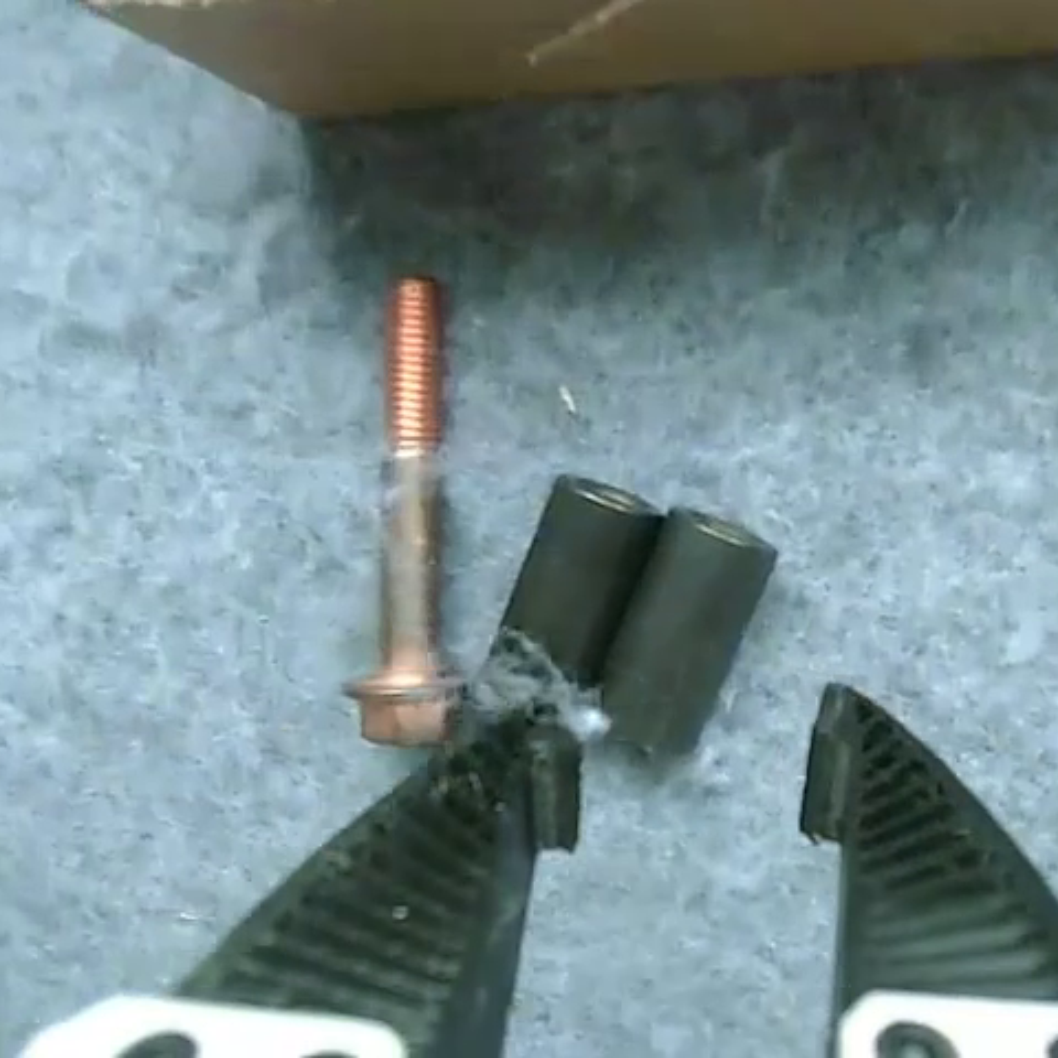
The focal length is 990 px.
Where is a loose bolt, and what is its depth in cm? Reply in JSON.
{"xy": [408, 530], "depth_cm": 15.8}
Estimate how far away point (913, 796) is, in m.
0.105
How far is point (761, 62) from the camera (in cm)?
14.4
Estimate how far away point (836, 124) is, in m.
0.149
